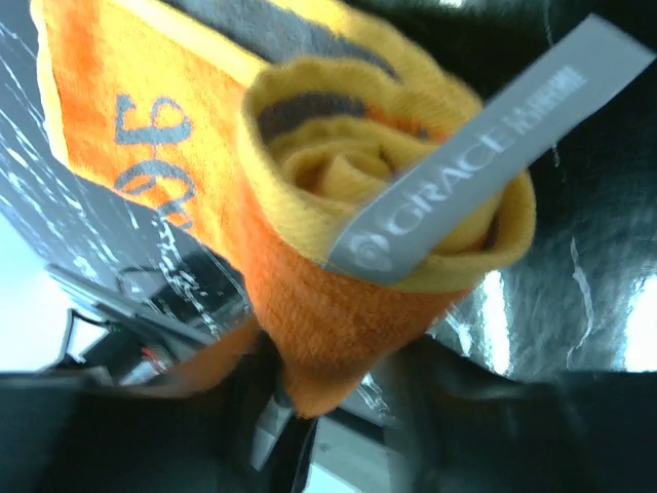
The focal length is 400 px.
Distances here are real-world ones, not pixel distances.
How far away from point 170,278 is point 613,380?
32.7 centimetres

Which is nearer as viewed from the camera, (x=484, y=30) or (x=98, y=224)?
(x=484, y=30)

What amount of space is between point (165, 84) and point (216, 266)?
0.404 ft

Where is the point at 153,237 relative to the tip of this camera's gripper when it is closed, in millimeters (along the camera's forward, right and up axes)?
(136, -126, 29)

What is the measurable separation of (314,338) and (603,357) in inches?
3.72

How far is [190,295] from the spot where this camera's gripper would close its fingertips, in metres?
0.201

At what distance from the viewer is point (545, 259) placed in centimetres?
11.2

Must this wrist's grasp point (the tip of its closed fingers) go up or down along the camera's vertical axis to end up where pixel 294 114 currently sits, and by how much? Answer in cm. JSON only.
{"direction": "up", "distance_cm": 5.0}

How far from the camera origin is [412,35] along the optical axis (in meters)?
0.096

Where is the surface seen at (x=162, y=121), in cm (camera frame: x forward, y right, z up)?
(16.8, -7.2, 5.4)

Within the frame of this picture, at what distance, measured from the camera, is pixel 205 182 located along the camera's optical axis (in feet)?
0.578

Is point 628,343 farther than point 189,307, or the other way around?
point 189,307

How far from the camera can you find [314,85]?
3.70 inches

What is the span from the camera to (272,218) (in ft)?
0.242

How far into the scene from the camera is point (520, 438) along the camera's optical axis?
0.040 meters

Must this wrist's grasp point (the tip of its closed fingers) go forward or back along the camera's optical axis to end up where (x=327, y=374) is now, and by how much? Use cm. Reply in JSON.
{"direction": "back", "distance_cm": 5.3}

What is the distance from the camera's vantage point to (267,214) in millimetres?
75

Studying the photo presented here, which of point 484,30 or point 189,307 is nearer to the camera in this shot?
point 484,30

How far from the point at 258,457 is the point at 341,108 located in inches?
3.33

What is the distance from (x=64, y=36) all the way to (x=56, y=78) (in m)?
0.024

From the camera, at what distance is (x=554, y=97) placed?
65mm

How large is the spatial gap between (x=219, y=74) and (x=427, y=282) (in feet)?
0.347

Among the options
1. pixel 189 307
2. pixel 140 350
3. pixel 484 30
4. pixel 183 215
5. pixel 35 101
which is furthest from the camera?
pixel 140 350

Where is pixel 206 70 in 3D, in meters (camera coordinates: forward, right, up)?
(0.136, -0.043, 0.062)

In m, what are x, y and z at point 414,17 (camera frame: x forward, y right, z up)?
(0.093, 0.019, 0.054)

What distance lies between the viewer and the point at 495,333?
0.466 ft

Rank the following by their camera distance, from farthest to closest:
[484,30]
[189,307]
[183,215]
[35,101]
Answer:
[189,307] → [35,101] → [183,215] → [484,30]
